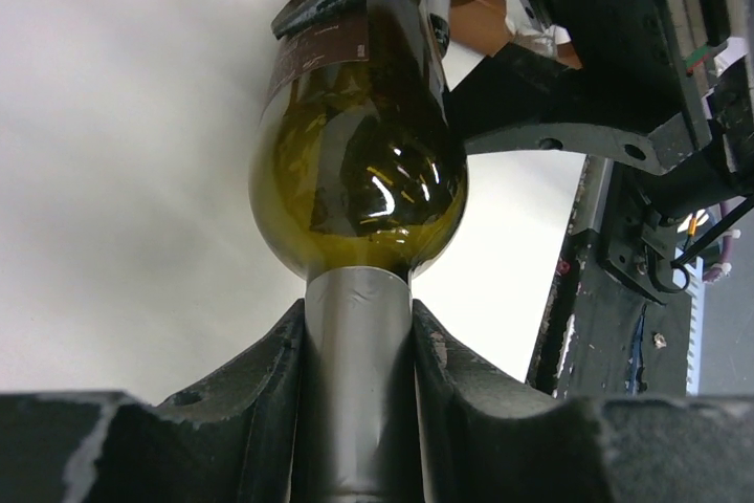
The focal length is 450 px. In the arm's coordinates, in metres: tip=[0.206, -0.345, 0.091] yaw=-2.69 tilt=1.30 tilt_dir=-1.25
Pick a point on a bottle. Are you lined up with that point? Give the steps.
Bottle: pixel (360, 167)
Going straight down, the gripper lands at: (360, 309)
Gap right in the image ≈ -0.013 m
Gap up in the image ≈ 0.033 m
Image right, in the arm's axes = (cos(yaw), sin(yaw)) = (cos(-2.69), sin(-2.69)) = (-0.900, -0.436)
Image up, in the arm's axes = (-sin(yaw), cos(yaw)) = (0.436, -0.900)
Move = gap right × image right + gap up × image up = -0.013 × (-0.900, -0.436) + 0.033 × (0.436, -0.900) = (0.026, -0.024) m
New position = tip + move = (0.206, -0.345) + (0.026, -0.024) = (0.232, -0.369) m
Length of the move = √(0.026² + (-0.024)²) = 0.035 m
Lined up (within 0.02 m)? 0.035 ≥ 0.02, so no
